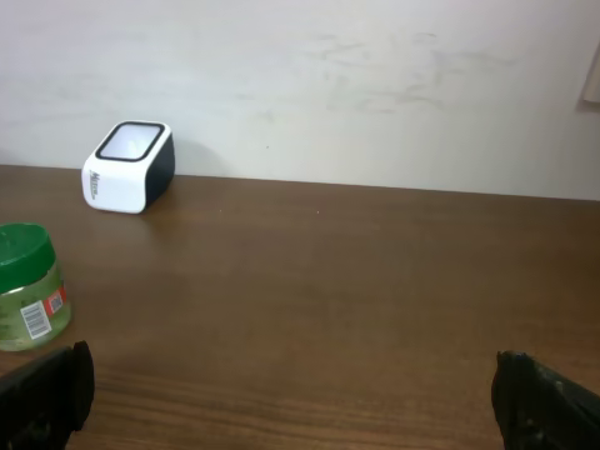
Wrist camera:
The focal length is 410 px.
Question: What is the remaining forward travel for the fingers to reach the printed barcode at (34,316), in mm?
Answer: 180 millimetres

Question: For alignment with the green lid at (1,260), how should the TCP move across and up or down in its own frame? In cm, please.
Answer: left by 20.3 centimetres, down by 7.3 centimetres

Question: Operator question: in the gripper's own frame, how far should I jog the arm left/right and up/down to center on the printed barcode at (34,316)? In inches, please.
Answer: left by 7.6 inches, down by 4.9 inches

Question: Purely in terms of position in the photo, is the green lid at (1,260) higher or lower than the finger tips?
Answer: higher

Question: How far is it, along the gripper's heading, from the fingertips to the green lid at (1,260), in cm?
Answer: 17.9 centimetres

